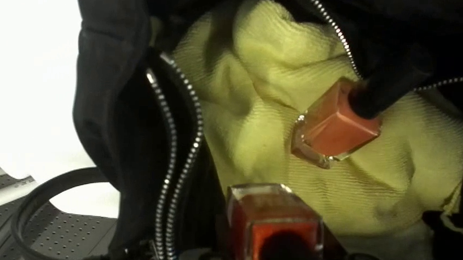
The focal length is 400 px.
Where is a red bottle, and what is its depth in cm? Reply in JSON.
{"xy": [279, 232], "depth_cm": 14.3}
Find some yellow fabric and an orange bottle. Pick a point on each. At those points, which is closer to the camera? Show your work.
Yellow fabric: pixel (265, 106), depth ≈ 23.0 cm
Orange bottle: pixel (339, 125), depth ≈ 19.9 cm
Comparison: 19.9 < 23.0
Answer: orange bottle
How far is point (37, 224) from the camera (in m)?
1.095
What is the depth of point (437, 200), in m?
0.249
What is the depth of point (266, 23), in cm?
21.4
